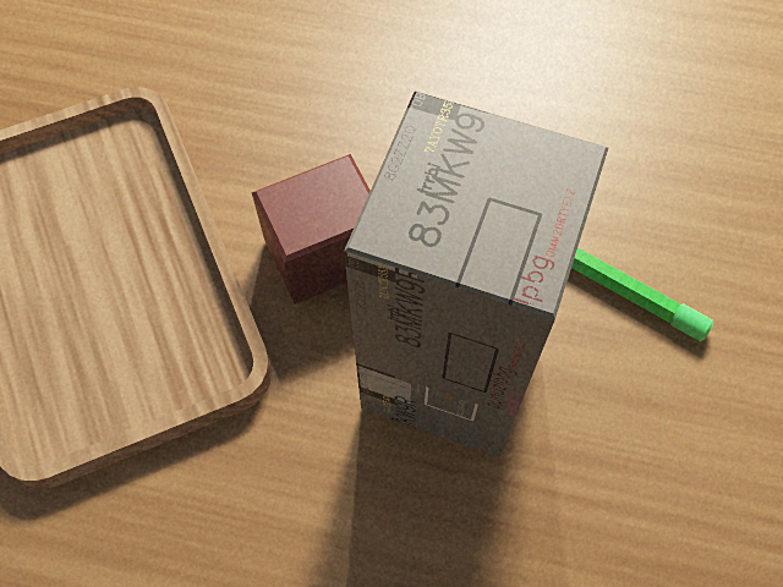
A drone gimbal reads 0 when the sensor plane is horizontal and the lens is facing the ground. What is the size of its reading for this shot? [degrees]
25°.
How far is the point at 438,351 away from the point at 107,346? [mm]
134 mm.
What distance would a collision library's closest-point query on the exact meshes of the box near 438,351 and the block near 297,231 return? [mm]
12 mm.
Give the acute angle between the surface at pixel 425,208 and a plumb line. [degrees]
90°.
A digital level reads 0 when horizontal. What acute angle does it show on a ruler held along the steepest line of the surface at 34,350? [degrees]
0°.
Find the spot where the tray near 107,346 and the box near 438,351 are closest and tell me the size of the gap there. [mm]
32 mm.
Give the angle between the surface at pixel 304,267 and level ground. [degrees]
90°.
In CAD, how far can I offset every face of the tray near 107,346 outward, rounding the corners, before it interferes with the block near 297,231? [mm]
14 mm.
